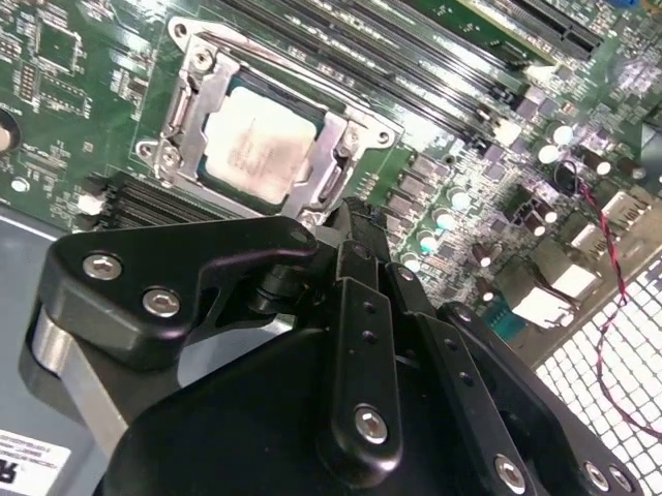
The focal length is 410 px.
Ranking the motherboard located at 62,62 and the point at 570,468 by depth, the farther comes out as the motherboard located at 62,62.
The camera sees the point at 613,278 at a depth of 17.9 centimeters.
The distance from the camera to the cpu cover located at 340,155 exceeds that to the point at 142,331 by 12.3 centimeters.
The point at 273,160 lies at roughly 18.2 centimeters from the camera.
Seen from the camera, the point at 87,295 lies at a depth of 6.3 centimeters.
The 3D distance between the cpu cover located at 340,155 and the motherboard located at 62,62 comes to 12.5 centimeters.
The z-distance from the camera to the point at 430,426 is 7.7 centimeters.
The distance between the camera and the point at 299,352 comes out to 7.9 centimeters.
